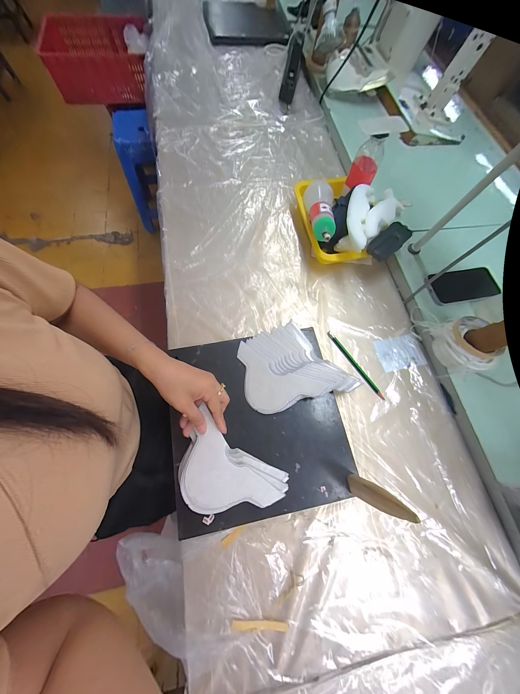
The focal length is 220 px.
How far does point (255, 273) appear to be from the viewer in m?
0.505

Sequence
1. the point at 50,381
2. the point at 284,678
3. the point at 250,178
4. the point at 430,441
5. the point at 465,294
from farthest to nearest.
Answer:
the point at 250,178 > the point at 465,294 > the point at 430,441 > the point at 284,678 > the point at 50,381

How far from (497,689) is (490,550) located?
0.526ft

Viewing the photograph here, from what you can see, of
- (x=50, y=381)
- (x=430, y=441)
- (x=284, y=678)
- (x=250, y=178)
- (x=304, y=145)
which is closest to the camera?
(x=50, y=381)

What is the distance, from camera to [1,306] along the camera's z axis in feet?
0.608

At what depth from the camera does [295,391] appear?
1.261 ft

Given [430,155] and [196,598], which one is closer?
[196,598]

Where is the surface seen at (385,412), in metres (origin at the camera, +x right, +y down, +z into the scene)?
(0.241, 0.126, 0.426)

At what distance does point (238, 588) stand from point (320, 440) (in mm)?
246

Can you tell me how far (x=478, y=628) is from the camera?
1.060ft

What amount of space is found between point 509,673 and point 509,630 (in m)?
0.047

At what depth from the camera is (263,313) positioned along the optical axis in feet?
1.589

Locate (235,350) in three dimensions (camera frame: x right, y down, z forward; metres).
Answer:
(-0.047, 0.007, 0.430)

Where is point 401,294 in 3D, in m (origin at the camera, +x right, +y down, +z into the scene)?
(0.325, -0.121, 0.508)

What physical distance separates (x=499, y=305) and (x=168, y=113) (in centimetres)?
104.1

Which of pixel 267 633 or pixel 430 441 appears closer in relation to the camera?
pixel 267 633

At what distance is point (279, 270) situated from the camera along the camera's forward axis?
1.716ft

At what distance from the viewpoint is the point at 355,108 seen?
0.709 m

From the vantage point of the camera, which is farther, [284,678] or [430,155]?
[430,155]

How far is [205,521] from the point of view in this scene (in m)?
0.339

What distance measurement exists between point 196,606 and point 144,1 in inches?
85.66

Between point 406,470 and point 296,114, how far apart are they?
3.326 ft

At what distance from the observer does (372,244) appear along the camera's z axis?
0.501 meters
